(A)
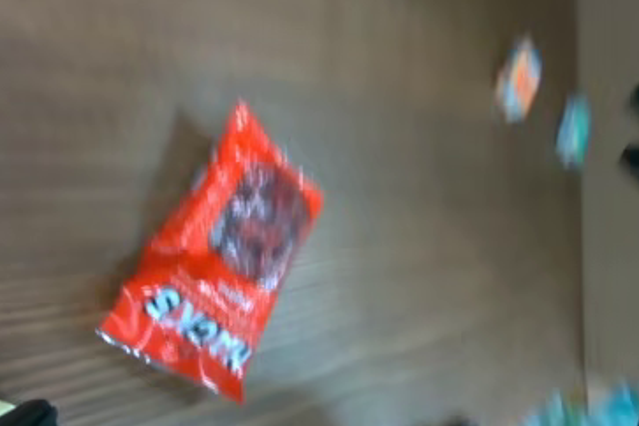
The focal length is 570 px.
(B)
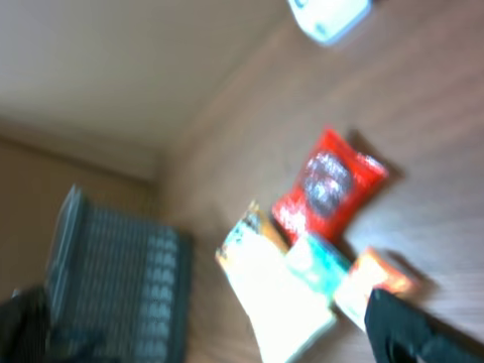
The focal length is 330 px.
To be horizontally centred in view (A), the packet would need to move right.
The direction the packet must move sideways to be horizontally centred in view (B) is left.
